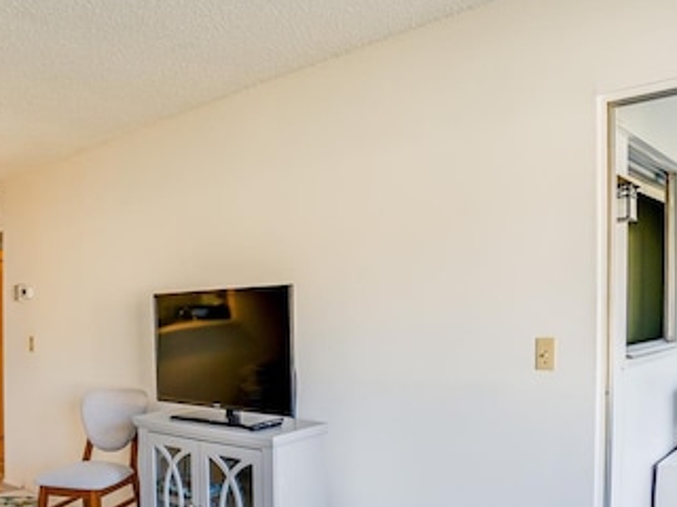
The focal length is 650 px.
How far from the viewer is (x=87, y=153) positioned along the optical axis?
4.40 m

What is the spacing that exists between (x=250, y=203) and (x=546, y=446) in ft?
6.03

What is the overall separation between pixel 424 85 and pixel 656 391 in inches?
75.3

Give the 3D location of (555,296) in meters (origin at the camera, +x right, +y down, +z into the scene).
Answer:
(0.78, 0.17, 2.44)

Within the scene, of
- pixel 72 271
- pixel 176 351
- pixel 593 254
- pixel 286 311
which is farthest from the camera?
pixel 72 271

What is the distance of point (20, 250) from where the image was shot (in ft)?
16.2

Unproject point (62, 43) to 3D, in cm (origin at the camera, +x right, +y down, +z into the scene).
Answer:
(-117, -87, 275)

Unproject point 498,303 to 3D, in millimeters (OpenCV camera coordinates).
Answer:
(602, 200, 2554)

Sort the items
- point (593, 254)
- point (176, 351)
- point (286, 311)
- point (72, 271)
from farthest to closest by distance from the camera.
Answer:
point (72, 271), point (176, 351), point (286, 311), point (593, 254)

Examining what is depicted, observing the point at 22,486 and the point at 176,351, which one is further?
the point at 22,486

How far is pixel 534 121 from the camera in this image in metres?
2.54

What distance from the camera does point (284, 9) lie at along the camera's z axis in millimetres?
2601

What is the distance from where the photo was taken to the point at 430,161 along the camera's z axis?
2.77 meters

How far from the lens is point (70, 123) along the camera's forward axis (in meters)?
3.83

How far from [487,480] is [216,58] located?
2.16m

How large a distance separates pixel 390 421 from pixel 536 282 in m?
0.85

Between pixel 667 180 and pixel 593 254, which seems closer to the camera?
pixel 593 254

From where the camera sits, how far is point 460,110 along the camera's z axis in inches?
107

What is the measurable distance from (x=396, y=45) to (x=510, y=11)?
486mm

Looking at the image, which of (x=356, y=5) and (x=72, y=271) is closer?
(x=356, y=5)

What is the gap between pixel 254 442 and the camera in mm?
2670

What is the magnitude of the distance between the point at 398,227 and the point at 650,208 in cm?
164

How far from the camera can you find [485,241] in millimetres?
2603
